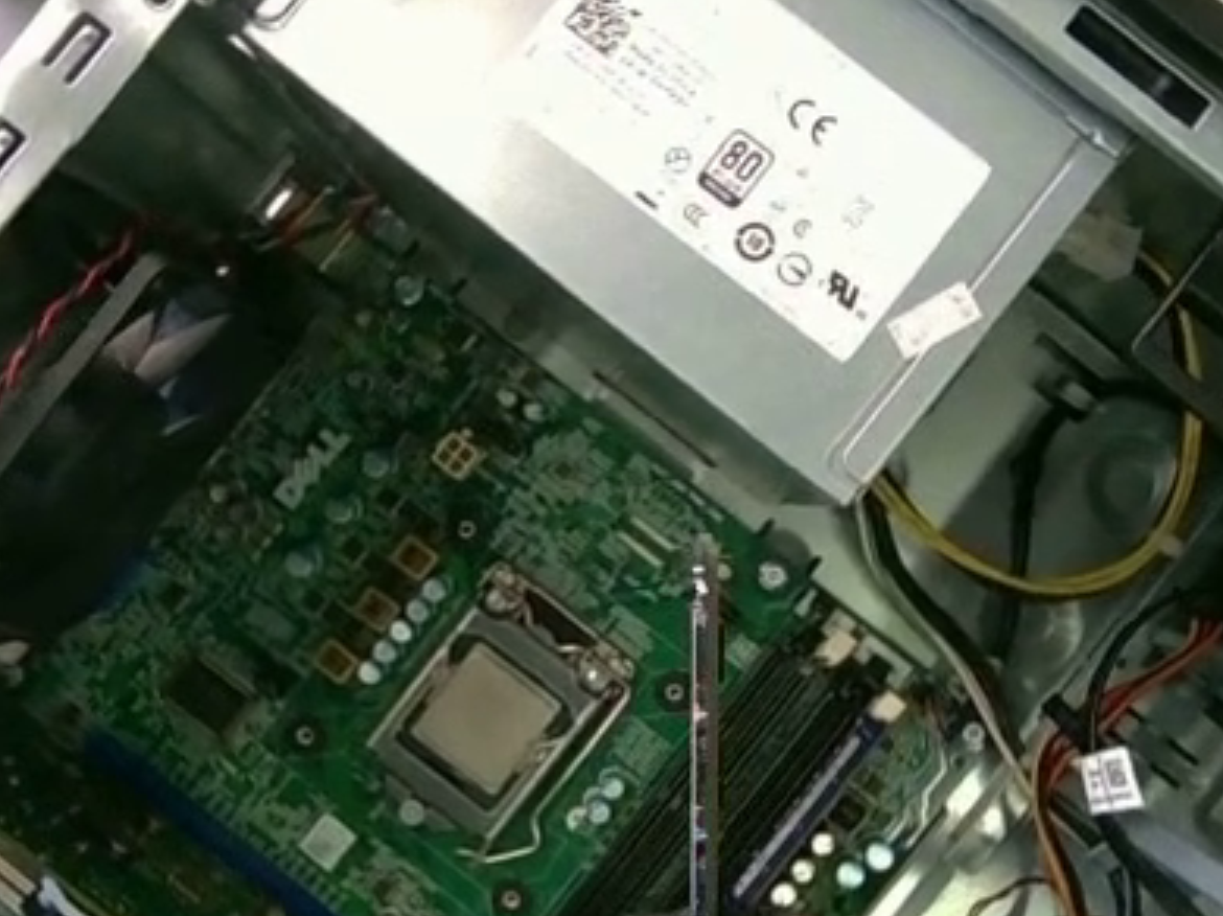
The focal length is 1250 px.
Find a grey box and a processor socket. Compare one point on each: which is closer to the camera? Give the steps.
Grey box: pixel (409, 58), depth ≈ 21.5 cm
Processor socket: pixel (522, 688), depth ≈ 34.8 cm
Depths: 21.5 < 34.8
Answer: grey box
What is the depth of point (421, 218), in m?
0.31
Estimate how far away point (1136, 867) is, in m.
0.28
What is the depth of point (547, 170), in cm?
21.5
